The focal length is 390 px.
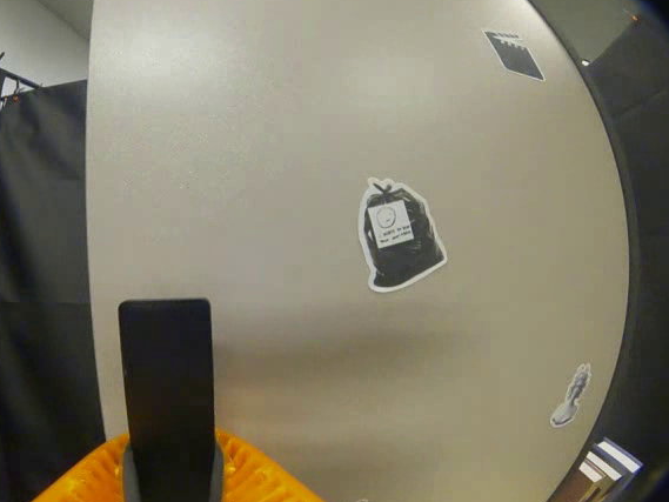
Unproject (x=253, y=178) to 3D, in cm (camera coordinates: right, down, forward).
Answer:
(-3.8, -4.0, 17.6)

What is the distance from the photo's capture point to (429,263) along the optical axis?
0.631 feet

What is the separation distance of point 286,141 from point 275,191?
30mm

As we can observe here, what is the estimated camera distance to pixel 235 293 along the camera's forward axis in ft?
0.554

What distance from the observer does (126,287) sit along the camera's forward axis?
0.505 ft

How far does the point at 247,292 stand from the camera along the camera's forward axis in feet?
0.558

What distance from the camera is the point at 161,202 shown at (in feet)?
0.536

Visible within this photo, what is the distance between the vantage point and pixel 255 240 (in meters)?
0.173

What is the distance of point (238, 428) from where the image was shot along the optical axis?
0.166 meters

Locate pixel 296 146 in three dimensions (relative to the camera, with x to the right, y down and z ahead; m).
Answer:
(-0.016, -0.059, 0.182)

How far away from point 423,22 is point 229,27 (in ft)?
0.430

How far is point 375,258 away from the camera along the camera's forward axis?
18.5 centimetres

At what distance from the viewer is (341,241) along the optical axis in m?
0.182

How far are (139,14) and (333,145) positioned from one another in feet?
0.504

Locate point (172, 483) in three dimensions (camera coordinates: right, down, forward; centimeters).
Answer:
(-5.1, 10.3, 10.9)

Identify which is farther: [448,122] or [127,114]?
[448,122]

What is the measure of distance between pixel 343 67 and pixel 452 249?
0.126 meters

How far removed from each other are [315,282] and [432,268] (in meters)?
0.063

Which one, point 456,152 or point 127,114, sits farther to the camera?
point 456,152

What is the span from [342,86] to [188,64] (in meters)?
0.086
